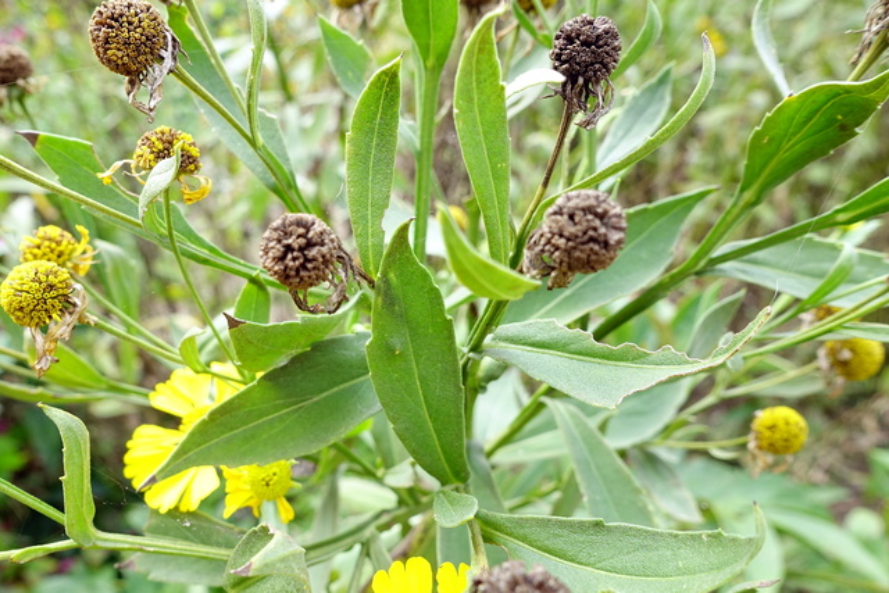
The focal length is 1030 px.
Query: nearer the camera? the spherical seed head near <575, 238> or the yellow disc floret near <854, 357>
Result: Looking at the spherical seed head near <575, 238> and the yellow disc floret near <854, 357>, what sits nearer the lens is the spherical seed head.
Query: From this vantage point, how far off is the point at <796, 110>, in metres?
Result: From where the picture was taken, the point at <796, 110> is about 0.210 m away.
Query: If I'm looking through this camera, how far away is the point at <542, 350>, in metres?
Result: The point at <542, 350> appears at a camera distance of 0.200 m.
Query: depth from camera for the green leaf near <597, 358>
Use metres.
Result: Looking through the camera, the green leaf near <597, 358> is about 0.196 m away.
Query: Tell me the distance from the viewpoint to the yellow flower near <164, 440>. Use metres.
Result: The camera is separated from the yellow flower near <164, 440> by 0.232 m.
Query: How far does the camera sit from the point at <357, 165>, in metres?
Result: Relative to the camera, the point at <357, 165> sits at a depth of 0.195 m.
